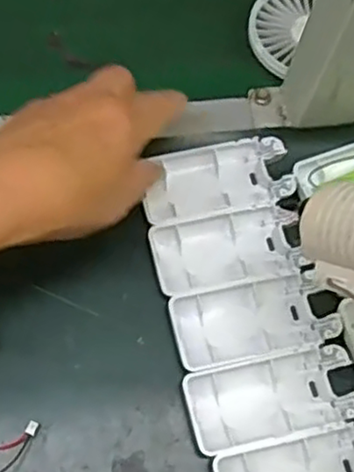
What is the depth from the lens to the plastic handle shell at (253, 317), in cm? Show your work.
Edge pixels: (179, 357), (339, 322)
Actual size across the view ≈ 9.6 cm
Size in the image = √((339 − 179)² + (357 − 322)²) = 164 px
Focal length ≈ 660 px
Depth = focal length × actual size ÷ size in the image = 660 × 9.6 ÷ 164 = 38.6 cm
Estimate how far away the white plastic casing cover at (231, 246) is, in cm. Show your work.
Edge pixels: (150, 249), (296, 223)
Actual size across the view ≈ 9.2 cm
Size in the image = √((296 − 150)² + (249 − 223)²) = 148 px
Depth = focal length × actual size ÷ size in the image = 660 × 9.2 ÷ 148 = 41.0 cm
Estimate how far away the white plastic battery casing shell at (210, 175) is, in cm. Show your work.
Edge pixels: (143, 206), (293, 177)
Actual size across the view ≈ 9.6 cm
Size in the image = √((293 − 143)² + (206 − 177)²) = 153 px
Depth = focal length × actual size ÷ size in the image = 660 × 9.6 ÷ 153 = 41.4 cm
